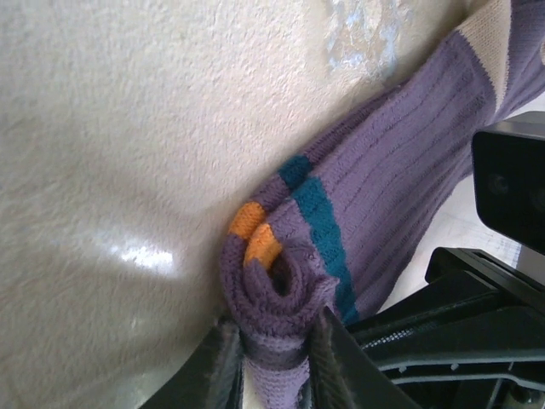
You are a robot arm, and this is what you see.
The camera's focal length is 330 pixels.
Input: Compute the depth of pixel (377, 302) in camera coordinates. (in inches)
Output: 5.8 in from the camera.
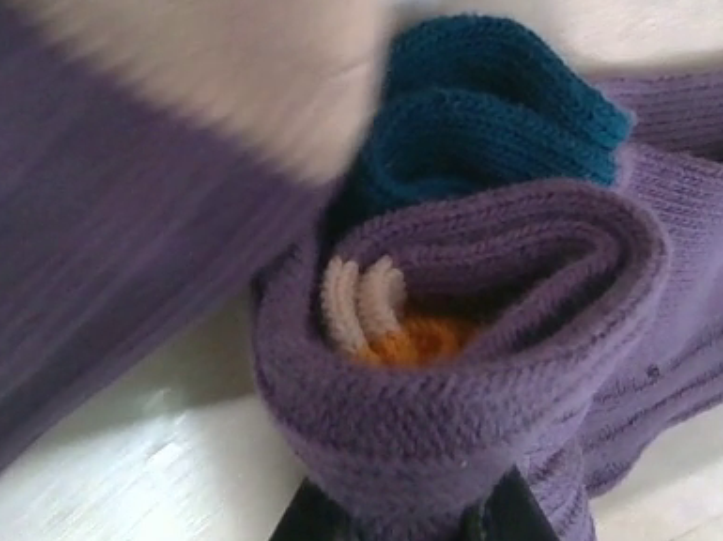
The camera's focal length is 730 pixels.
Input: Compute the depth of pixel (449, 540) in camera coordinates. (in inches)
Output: 3.0 in from the camera.
